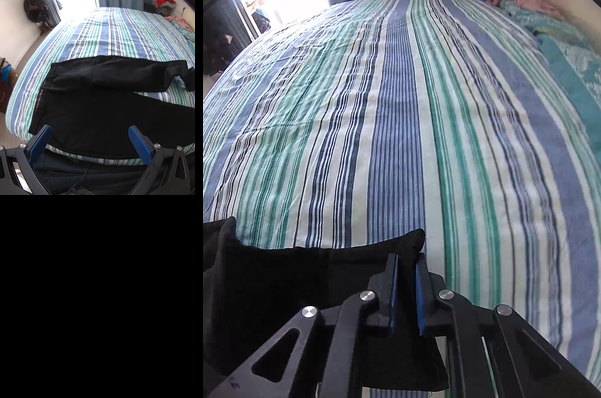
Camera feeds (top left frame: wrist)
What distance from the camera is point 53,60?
17.34 inches

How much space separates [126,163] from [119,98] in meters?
0.211

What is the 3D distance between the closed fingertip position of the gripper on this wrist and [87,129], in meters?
0.143

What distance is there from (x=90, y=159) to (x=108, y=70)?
31.1 cm

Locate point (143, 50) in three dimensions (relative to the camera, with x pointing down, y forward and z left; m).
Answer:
(-0.260, 0.420, -0.259)

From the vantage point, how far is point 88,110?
282 mm

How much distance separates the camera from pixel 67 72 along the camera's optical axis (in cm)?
36.4

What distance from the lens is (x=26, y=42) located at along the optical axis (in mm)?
1357

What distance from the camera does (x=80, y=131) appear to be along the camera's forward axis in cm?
25.7

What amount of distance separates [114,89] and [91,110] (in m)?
0.101

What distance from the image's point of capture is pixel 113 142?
9.40 inches

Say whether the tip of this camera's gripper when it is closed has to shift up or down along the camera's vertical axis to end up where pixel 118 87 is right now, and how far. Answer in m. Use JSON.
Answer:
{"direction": "up", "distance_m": 0.072}

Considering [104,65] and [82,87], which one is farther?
[104,65]

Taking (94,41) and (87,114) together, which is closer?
(87,114)

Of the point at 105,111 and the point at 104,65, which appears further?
the point at 104,65

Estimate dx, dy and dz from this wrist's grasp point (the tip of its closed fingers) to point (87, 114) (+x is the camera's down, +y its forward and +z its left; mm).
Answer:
(15, 148, 18)

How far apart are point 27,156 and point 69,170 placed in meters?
0.260

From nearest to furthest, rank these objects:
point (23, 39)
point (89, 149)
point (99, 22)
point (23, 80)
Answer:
point (89, 149) → point (23, 80) → point (99, 22) → point (23, 39)

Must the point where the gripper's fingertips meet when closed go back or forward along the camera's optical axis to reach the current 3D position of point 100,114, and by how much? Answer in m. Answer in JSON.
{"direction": "forward", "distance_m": 0.145}

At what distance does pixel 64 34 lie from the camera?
570 mm

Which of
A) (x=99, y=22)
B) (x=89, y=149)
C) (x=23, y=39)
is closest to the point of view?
(x=89, y=149)

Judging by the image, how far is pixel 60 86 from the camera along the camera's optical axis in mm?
321

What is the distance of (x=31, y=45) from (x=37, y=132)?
7.549ft

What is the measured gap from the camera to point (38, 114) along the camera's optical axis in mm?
289

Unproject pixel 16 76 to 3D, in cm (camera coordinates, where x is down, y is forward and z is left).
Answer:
(-36.2, 105.9, 133.3)

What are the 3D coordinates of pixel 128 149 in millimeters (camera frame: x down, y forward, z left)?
(149, 226, -93)

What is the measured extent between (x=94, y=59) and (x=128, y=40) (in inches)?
11.02
